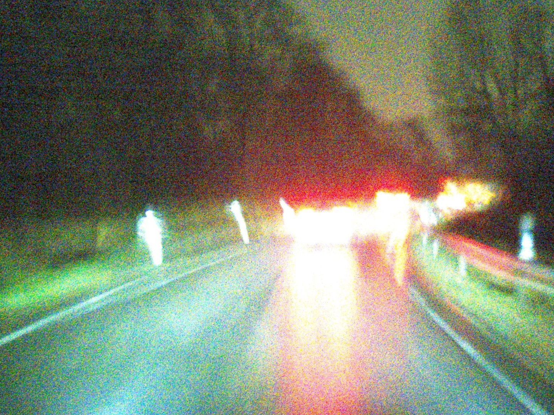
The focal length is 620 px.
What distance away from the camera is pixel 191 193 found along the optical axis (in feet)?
99.7

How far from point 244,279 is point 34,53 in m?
16.0

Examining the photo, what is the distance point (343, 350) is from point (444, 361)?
1022 mm

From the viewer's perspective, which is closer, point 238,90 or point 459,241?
point 459,241

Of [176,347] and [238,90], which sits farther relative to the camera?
[238,90]

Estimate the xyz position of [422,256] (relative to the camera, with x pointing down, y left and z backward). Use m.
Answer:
(1.14, -3.52, -14.91)

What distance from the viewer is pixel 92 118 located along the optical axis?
22959 mm

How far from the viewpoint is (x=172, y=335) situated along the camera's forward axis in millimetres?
6779

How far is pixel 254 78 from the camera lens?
41.0 m

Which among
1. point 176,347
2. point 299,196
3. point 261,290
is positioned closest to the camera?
point 176,347

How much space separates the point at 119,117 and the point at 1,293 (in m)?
15.7

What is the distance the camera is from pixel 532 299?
8.10 metres

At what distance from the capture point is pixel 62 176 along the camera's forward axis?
20.0 metres

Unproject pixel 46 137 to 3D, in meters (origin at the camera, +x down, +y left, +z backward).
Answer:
(-1.99, 6.85, -18.32)

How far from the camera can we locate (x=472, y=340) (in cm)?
685

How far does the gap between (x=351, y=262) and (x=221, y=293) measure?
5.77 metres

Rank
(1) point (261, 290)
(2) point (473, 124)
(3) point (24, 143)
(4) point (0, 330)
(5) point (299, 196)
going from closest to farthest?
1. (4) point (0, 330)
2. (1) point (261, 290)
3. (3) point (24, 143)
4. (2) point (473, 124)
5. (5) point (299, 196)

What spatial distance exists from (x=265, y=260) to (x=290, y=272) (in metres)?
1.99

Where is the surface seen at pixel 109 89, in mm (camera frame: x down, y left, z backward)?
(-5178, 7662, -28254)

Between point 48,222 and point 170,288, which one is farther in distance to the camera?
point 48,222

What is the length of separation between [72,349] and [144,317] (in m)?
1.64

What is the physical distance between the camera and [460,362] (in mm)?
6019

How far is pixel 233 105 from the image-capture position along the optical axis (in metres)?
42.0
